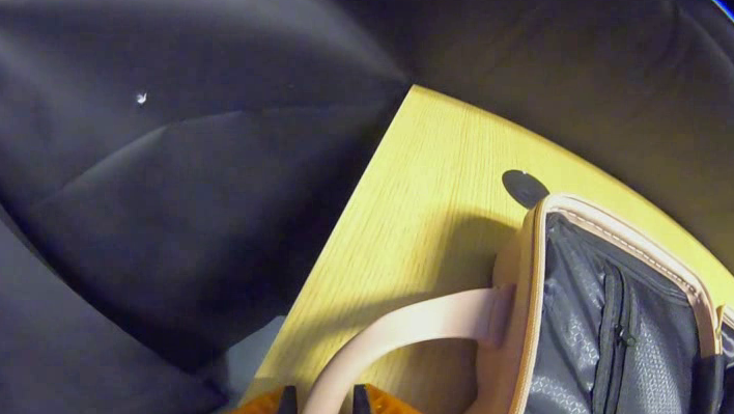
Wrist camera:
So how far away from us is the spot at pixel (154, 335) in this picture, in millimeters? 345
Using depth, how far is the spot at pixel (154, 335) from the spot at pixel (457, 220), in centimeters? 40.6
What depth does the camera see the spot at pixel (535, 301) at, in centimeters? 12.5
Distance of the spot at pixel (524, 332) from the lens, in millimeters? 119
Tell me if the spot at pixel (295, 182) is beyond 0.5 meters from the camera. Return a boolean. False
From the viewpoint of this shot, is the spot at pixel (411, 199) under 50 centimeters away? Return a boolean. True
